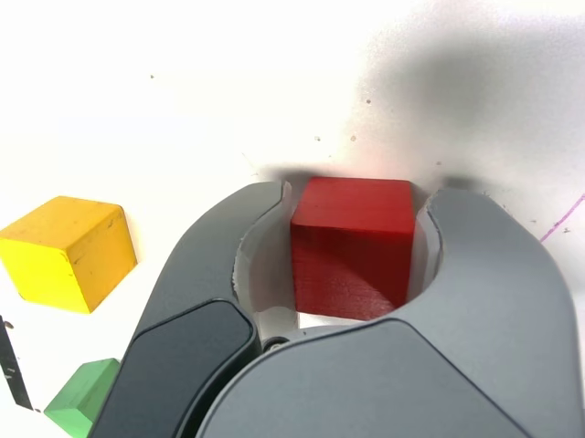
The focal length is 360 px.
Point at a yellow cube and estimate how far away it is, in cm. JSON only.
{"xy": [66, 253], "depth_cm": 15.3}
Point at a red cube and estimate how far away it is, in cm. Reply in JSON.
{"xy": [352, 224], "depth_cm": 11.4}
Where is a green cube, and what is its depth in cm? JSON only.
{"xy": [74, 408], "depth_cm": 23.4}
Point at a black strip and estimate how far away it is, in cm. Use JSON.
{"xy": [16, 394], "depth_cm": 34.5}
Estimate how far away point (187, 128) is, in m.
0.15
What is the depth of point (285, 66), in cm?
12.9
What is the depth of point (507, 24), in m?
0.11
